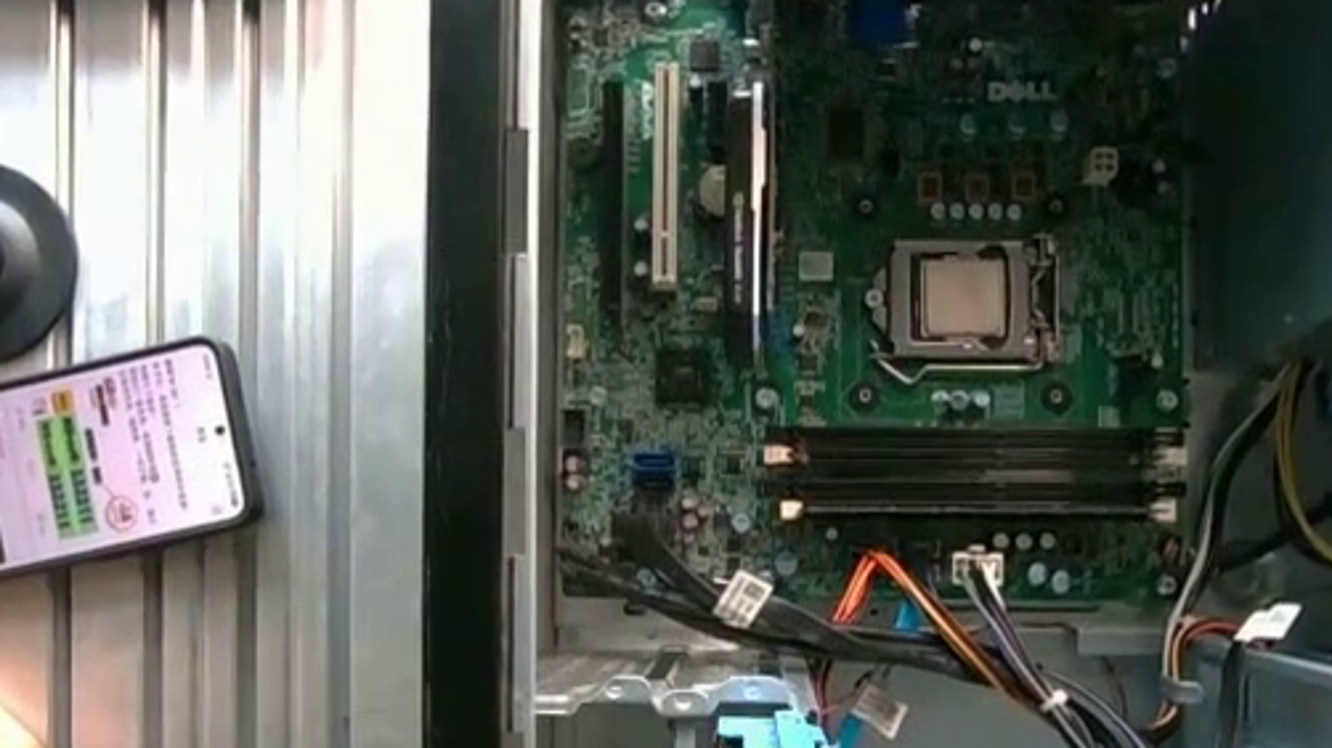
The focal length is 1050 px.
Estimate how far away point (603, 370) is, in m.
0.41
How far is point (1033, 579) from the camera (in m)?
0.40
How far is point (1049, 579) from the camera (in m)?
0.41
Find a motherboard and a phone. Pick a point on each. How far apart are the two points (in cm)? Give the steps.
Motherboard: at (874, 253), depth ≈ 41.3 cm
Phone: at (112, 457), depth ≈ 42.3 cm
Difference across the image ≈ 31.8 cm
Depth difference = 42.3 − 41.3 = 1.0 cm
Straight-line distance = √(difference across the image² + depth difference²) = √(31.8² + 1.0²) = 31.8 cm
